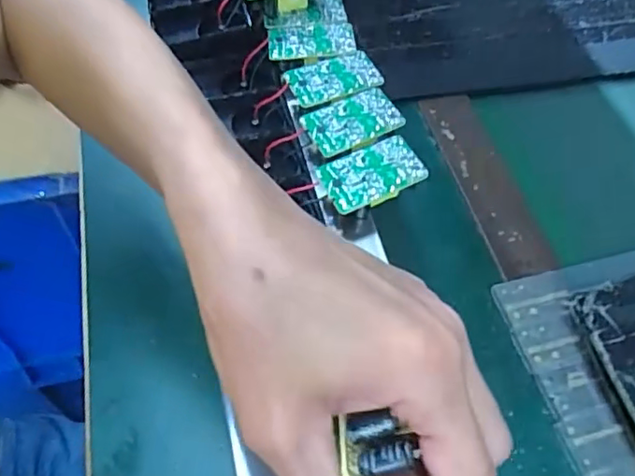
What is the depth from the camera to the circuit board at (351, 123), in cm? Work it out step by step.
Edge pixels: (308, 140), (396, 107)
Real size across the line of sight ≈ 6.3 cm
Apparent size = √((396 − 308)² + (140 − 107)²) = 94 px
Focal length ≈ 590 px
Depth = focal length × real size ÷ apparent size = 590 × 6.3 ÷ 94 = 39.5 cm
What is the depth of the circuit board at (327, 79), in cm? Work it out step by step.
Edge pixels: (290, 93), (374, 65)
Real size across the line of sight ≈ 6.3 cm
Apparent size = √((374 − 290)² + (93 − 65)²) = 89 px
Depth = focal length × real size ÷ apparent size = 590 × 6.3 ÷ 89 = 41.8 cm
